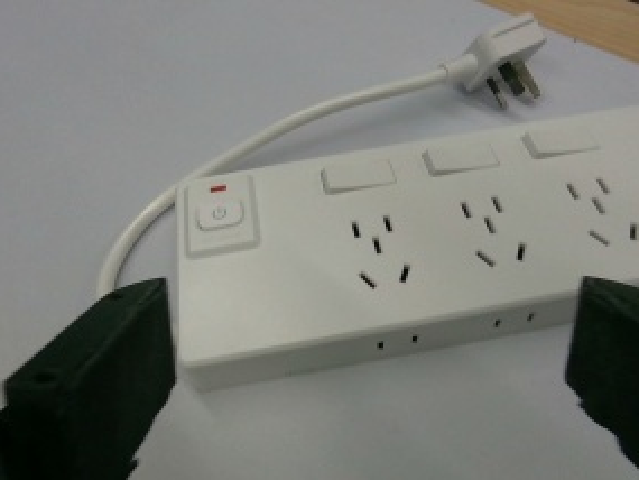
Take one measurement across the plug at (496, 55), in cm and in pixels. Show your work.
Actual size: about 3.4 cm
Opposite edges: (485, 32), (516, 94)
Size in pixels = sqrt((516 - 485)^2 + (94 - 32)^2) = 69 px
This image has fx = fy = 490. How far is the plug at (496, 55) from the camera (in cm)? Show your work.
Depth = focal length * actual size / size in pixels = 490 * 3.4 / 69 = 24.1 cm
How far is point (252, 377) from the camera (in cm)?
18.1
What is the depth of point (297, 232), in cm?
19.1
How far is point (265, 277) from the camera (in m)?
0.181
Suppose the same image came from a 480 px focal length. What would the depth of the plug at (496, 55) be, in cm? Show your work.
Depth = focal length * actual size / size in pixels = 480 * 3.4 / 69 = 23.7 cm
